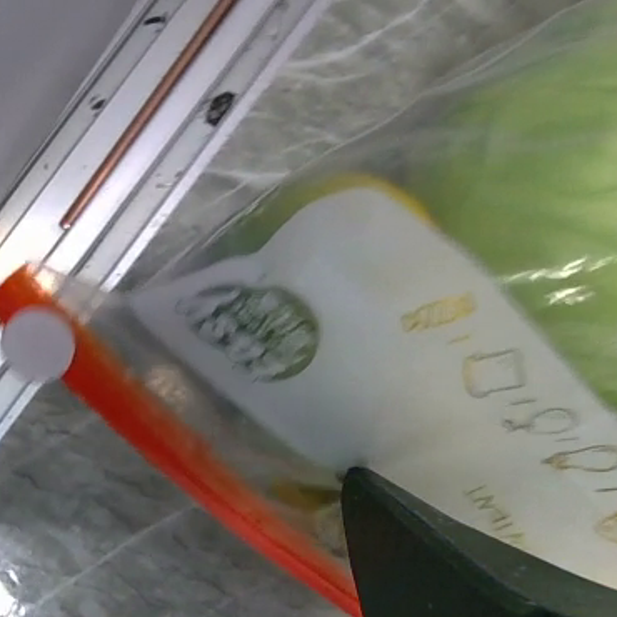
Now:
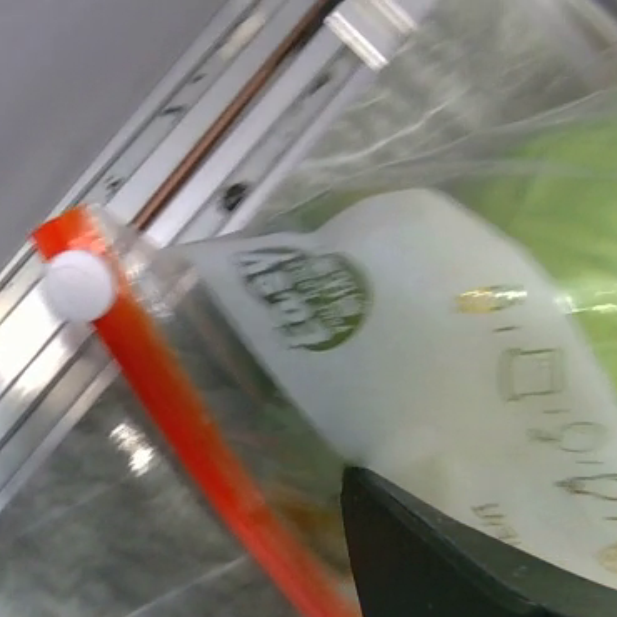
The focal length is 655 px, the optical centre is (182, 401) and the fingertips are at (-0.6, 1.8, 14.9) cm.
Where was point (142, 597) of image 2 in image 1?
[142, 522]
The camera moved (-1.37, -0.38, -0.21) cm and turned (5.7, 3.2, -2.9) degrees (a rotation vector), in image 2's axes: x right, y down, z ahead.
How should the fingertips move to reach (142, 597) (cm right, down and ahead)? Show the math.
In image 1: (142, 522)
Lens distortion: small
Corrected for the turn = (142, 522) rotated by (-5.7, -3.2, 2.9) degrees = (96, 588)
Shift in x = 96 - 142 = -46 px
Pixels from centre = 96 - 182 = -86 px
Depth = (focal length * move right - pixels from centre * move ahead) / shift = (655 * (-1.37) - (-86) * (-0.21)) / (-46) = (-897.35 - 18.06) / (-46) = -915.41 / (-46) = 19.9 cm
Right of the camera = (x - centre x) * depth / focal length = (142 - 182) * 19.9 / 655 = -1.2 cm
Down from the camera = (y - centre y) * depth / focal length = (597 - 401) * 19.9 / 655 = 6.0 cm
Offset = (right, down, depth) - fingertips = (-1.2, 6.0, 19.9) - (-0.6, 1.8, 14.9) = (-0.6, 4.2, 5.0) cm
Between the fingers? no
